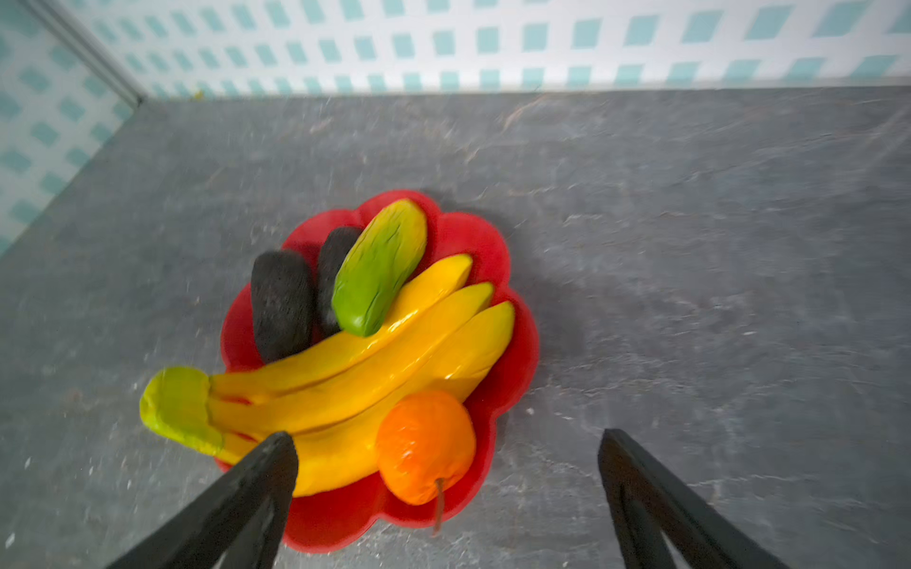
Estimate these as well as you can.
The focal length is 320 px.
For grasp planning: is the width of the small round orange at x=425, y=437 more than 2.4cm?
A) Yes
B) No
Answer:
A
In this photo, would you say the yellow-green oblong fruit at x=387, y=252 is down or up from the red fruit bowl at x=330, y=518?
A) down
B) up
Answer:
B
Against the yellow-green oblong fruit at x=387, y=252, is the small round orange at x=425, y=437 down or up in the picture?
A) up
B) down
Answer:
B
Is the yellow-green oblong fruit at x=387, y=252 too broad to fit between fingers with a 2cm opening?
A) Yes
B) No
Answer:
A
